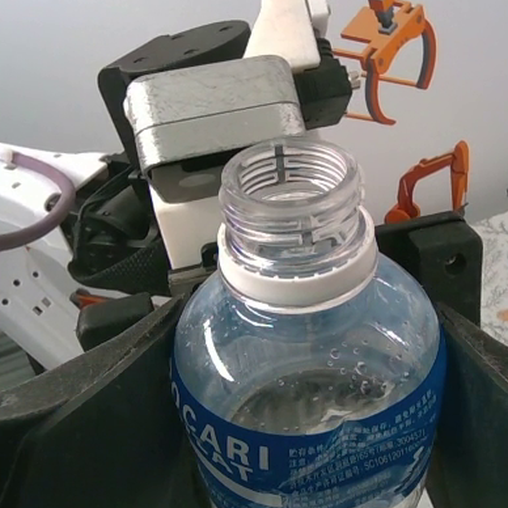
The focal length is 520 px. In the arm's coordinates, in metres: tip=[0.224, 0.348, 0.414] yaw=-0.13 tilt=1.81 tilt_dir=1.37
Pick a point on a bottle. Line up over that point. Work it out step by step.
Bottle: pixel (308, 364)
Where the gripper would land: below the picture
Gap right in the picture ≈ 0.008 m
Gap up in the picture ≈ -0.042 m, ignoring height (the point only appears above the landing spot because of the viewpoint)
Picture right, in the arm's axes = (cos(yaw), sin(yaw)) = (cos(-0.13), sin(-0.13)) = (0.992, -0.130)
Picture up, in the arm's axes = (-sin(yaw), cos(yaw)) = (0.130, 0.992)
Move = gap right × picture right + gap up × picture up = 0.008 × (0.992, -0.130) + (-0.042) × (0.130, 0.992) = (0.002, -0.043) m
Target = tip + move = (0.224, 0.348) + (0.002, -0.043) = (0.226, 0.305) m
Length of the move = √(0.002² + (-0.043)²) = 0.043 m
Lined up already (within 0.02 m)? 0.043 ≥ 0.02, so no
